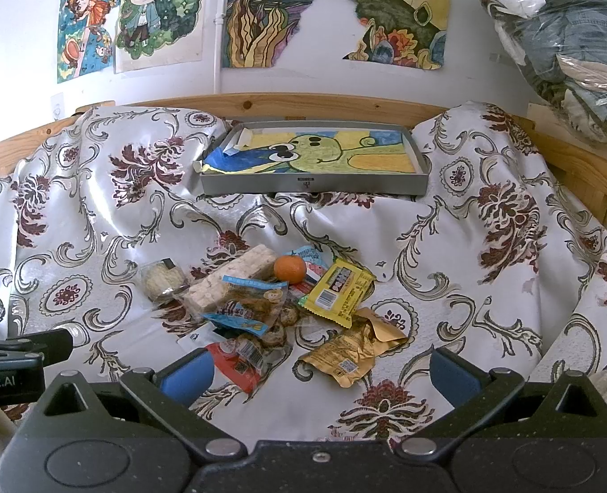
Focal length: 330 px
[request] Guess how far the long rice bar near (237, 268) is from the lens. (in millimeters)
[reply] I'd say 385 mm.
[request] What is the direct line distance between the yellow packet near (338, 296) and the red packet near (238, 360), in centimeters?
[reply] I get 12.9 cm.
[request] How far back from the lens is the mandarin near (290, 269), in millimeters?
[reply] Around 364 mm.
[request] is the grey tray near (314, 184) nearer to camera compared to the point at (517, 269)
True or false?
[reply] False.
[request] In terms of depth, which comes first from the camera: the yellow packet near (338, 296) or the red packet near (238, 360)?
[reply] The red packet is closest.
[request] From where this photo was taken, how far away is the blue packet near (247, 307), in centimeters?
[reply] 31.2 cm from the camera.
